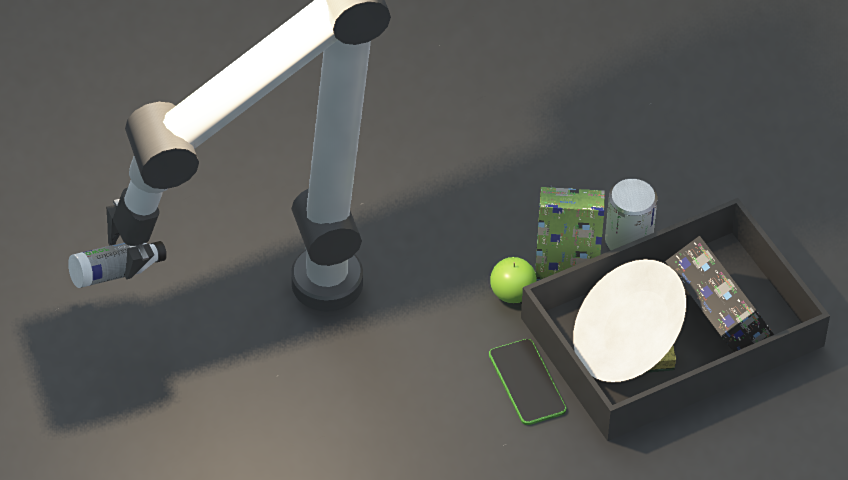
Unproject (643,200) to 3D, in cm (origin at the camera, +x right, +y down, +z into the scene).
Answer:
(33.4, -6.0, 482.3)

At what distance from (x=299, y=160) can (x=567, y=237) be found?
489 mm

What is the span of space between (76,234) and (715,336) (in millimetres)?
997

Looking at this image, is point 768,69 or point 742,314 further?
point 768,69

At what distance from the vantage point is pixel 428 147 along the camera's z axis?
16.504ft

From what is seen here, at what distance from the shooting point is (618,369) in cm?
472.0

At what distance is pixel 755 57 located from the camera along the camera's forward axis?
5164 millimetres

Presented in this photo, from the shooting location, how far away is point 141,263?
4.594 m

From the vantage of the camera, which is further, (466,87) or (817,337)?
(466,87)

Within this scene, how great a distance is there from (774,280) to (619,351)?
11.17 inches

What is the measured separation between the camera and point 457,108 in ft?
16.679

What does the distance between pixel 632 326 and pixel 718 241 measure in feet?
0.825

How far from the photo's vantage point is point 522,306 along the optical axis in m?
4.790

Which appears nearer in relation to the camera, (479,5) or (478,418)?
(478,418)

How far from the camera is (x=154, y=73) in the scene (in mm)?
5122

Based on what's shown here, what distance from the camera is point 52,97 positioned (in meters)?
5.086

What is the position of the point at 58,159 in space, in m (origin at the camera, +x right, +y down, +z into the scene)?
(-0.577, -0.127, 5.003)
